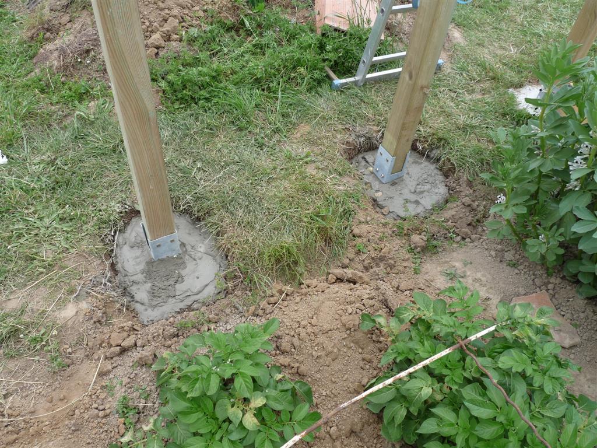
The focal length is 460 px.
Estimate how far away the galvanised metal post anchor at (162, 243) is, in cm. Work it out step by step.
Edges: (141, 222), (154, 260)
Actual size ≈ 22.3 cm
Apparent size = √((154 − 141)² + (260 − 222)²) = 40 px
Distance = focal length × actual size / apparent size = 460 × 22.3 / 40 = 256.4 cm
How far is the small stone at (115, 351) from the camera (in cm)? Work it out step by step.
Edges: (105, 355), (124, 349)
Actual size ≈ 9.5 cm
Apparent size = √((124 − 105)² + (355 − 349)²) = 20 px
Distance = focal length × actual size / apparent size = 460 × 9.5 / 20 = 218.5 cm
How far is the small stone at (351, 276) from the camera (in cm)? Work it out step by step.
Edges: (329, 272), (368, 279)
Actual size ≈ 22.4 cm
Apparent size = √((368 − 329)² + (279 − 272)²) = 40 px
Distance = focal length × actual size / apparent size = 460 × 22.4 / 40 = 257.6 cm
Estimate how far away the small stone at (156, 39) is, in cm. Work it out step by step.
Edges: (146, 42), (165, 42)
Actual size ≈ 15.5 cm
Apparent size = 165 − 146 = 19 px
Distance = focal length × actual size / apparent size = 460 × 15.5 / 19 = 375.3 cm
